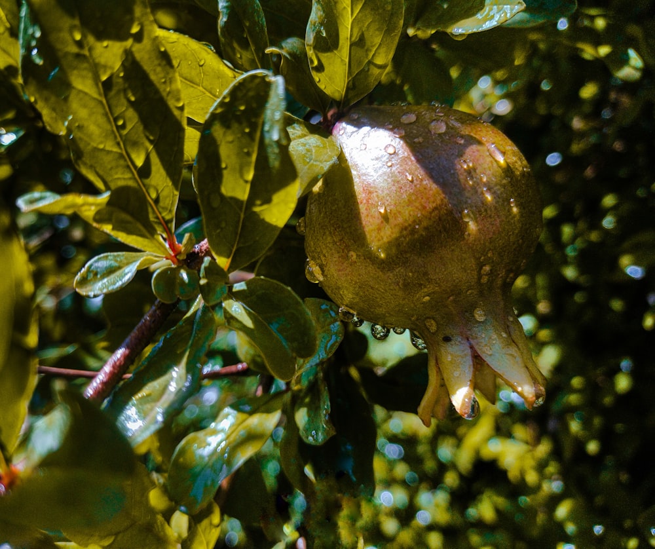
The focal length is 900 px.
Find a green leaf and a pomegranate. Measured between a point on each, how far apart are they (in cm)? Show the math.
Green leaf: pixel (245, 171), depth ≈ 18.9 cm
Pomegranate: pixel (431, 245), depth ≈ 19.8 cm
Gap in the image plane ≈ 4.3 cm
Depth gap = 19.8 − 18.9 = 0.9 cm
Straight-line distance = √(gap in the image plane² + depth gap²) = √(4.3² + 0.9²) = 4.4 cm
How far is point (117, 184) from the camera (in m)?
0.197
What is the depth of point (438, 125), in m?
0.209
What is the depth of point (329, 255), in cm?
20.8
